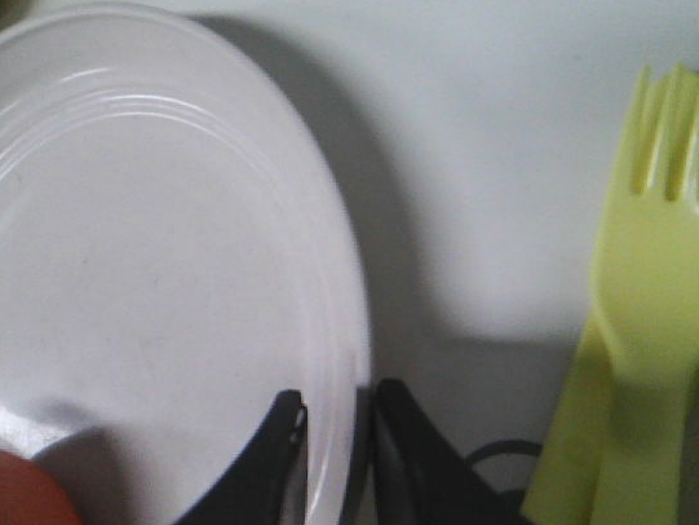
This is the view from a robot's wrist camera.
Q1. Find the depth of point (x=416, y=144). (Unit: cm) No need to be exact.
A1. 16 cm.

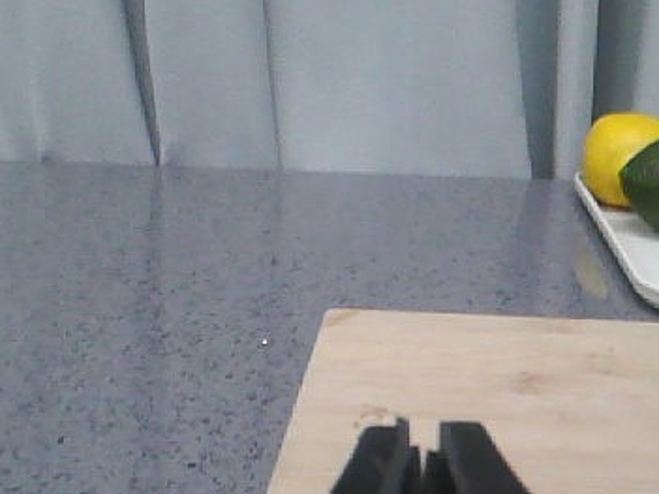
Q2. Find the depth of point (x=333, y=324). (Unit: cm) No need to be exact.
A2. 38 cm.

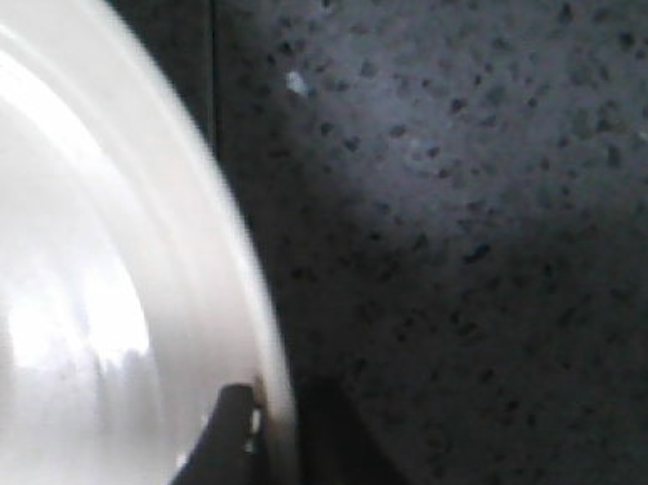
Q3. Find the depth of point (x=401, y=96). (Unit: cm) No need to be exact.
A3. 13 cm.

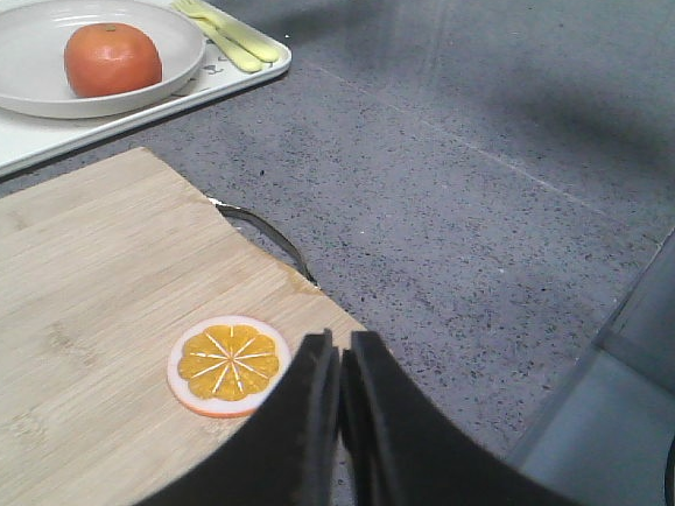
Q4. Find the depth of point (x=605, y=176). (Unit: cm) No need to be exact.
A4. 46 cm.

